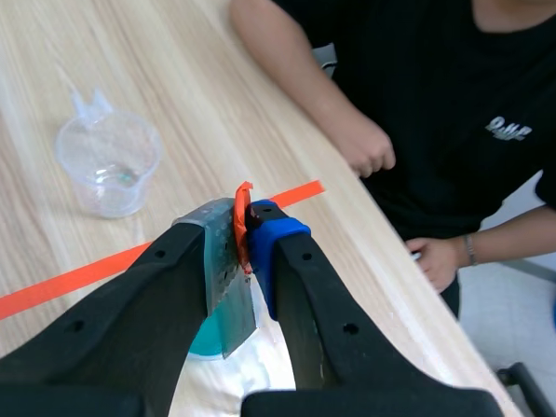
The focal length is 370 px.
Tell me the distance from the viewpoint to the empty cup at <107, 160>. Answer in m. 0.429 m
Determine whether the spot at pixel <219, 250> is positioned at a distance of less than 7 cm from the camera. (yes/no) No
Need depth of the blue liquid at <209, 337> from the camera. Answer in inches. 13.8 in
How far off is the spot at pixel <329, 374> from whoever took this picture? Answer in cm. 6.1 cm
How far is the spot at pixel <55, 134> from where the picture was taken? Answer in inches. 16.8 in
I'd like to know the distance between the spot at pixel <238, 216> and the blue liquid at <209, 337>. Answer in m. 0.266 m
